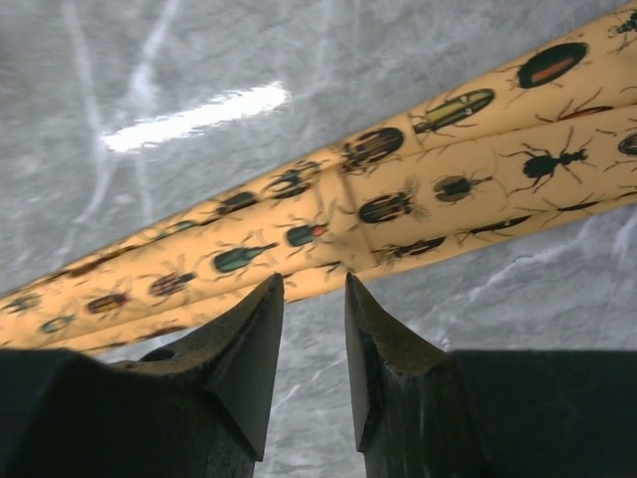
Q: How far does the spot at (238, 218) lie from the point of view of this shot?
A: 17.6 cm
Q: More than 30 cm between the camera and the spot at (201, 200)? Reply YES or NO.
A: NO
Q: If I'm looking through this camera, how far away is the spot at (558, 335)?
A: 18.4 cm
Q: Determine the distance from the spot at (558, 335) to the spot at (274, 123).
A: 16.4 cm
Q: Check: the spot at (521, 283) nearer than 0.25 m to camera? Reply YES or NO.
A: YES
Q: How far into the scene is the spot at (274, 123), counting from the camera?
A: 16.8 cm
